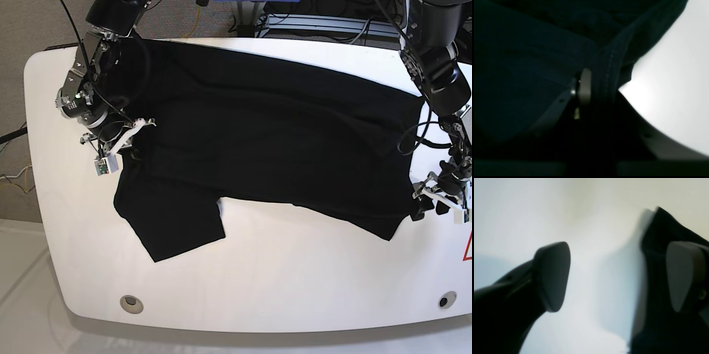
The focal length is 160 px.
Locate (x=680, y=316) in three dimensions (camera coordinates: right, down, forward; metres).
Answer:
(0.095, 0.055, 0.162)

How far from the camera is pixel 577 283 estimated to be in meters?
0.180

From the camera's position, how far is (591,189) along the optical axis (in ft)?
0.716

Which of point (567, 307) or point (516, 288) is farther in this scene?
point (567, 307)

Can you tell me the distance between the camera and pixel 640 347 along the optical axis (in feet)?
0.517

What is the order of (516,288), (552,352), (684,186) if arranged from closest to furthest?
(516,288)
(552,352)
(684,186)

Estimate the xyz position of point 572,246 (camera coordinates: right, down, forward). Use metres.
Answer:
(-0.021, -0.022, 0.193)

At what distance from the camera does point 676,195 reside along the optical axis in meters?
0.216

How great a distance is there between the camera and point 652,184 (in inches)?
8.73

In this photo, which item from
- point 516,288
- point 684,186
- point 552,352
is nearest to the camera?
point 516,288

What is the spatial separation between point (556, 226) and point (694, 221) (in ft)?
0.598

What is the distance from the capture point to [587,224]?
202mm

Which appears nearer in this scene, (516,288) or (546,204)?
(516,288)

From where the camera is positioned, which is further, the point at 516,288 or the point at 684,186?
the point at 684,186

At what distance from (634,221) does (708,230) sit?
107 mm

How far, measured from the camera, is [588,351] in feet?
0.525

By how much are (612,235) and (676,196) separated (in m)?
0.116

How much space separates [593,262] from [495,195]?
0.463 feet

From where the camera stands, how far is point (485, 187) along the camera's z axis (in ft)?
0.714

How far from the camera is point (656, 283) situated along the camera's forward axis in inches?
6.88

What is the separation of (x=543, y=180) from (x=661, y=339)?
0.768ft

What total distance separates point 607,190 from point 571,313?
160 millimetres

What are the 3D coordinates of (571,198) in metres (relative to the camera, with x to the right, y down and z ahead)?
(-0.024, -0.085, 0.214)
